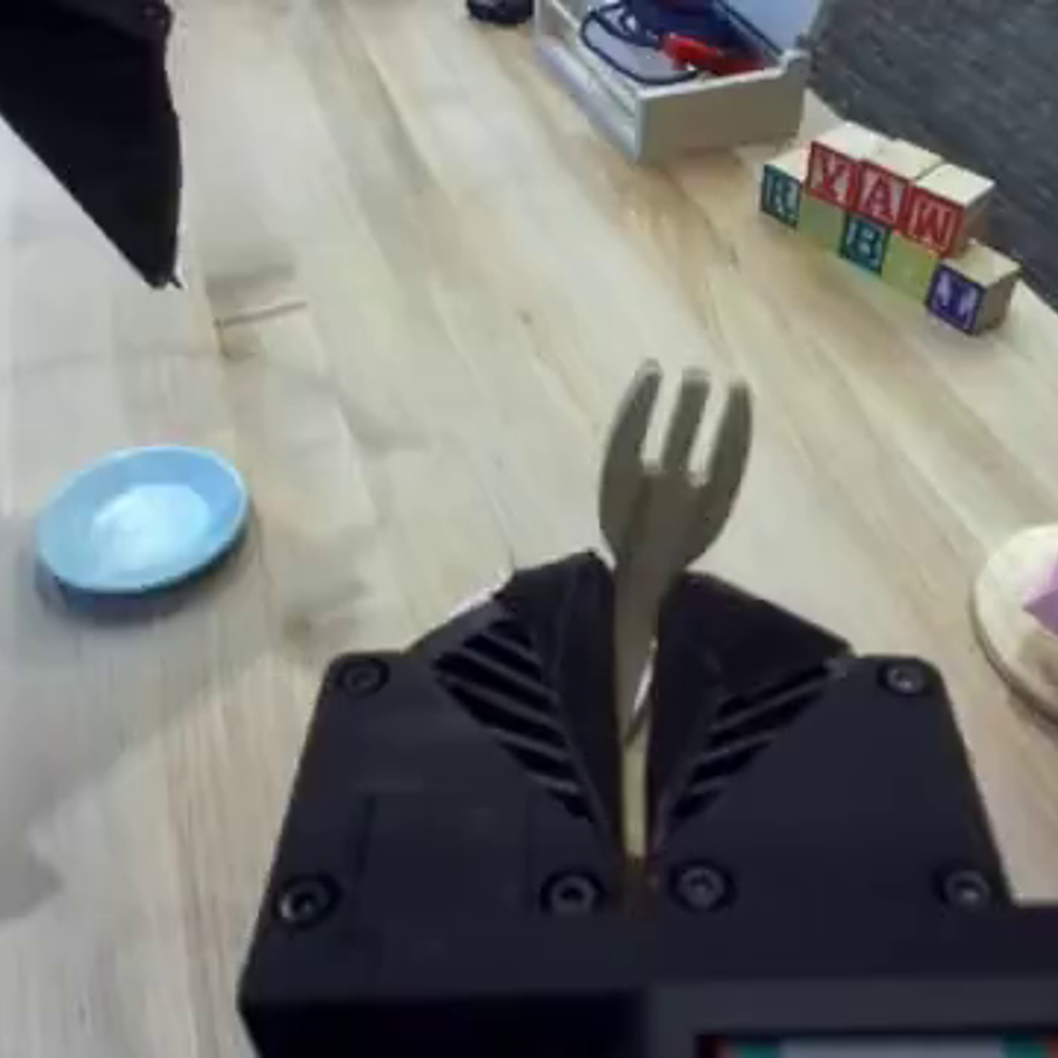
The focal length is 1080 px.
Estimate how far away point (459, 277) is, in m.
0.560
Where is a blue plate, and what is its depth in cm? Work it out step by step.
Position in the image: (145, 518)
Edges: (39, 520), (242, 520)
Size in the image = 242 - 39 = 203 px
Real size: about 7.9 cm
Depth = focal length * real size / size in the image = 1080 * 7.9 / 203 = 42.0 cm
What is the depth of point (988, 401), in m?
0.502
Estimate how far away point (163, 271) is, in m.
0.278
